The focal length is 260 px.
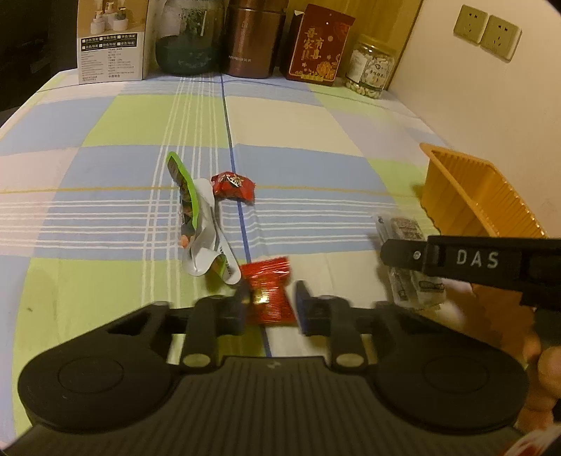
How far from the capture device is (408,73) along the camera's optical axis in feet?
1.769

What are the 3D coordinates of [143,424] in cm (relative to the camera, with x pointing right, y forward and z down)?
(-2.6, 3.6, 4.0)

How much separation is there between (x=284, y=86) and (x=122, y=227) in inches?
15.46

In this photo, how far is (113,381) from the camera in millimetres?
45

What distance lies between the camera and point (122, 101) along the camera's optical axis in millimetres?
309

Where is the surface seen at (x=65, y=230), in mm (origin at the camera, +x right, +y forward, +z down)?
(-166, 162, 7)

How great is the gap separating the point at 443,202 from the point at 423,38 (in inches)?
21.07

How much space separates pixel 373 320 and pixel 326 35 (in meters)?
0.515

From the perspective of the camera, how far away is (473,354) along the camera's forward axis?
0.163 ft

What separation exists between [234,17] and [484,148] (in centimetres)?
53.2

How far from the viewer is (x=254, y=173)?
256 millimetres

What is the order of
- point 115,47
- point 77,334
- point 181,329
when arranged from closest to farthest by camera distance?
1. point 181,329
2. point 77,334
3. point 115,47

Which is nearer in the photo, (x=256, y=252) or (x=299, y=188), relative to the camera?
(x=256, y=252)

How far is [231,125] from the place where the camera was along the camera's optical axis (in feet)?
1.023

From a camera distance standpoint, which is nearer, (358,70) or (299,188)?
(299,188)

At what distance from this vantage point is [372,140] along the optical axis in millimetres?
366

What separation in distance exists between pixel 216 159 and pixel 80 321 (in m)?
0.196

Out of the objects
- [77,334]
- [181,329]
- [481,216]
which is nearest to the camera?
[181,329]

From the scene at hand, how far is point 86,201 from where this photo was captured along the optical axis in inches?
7.29

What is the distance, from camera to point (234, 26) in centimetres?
37.5

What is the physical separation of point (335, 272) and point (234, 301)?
0.112 metres

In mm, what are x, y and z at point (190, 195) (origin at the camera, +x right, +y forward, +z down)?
(-58, 177, -18)

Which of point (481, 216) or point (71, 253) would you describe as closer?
point (71, 253)
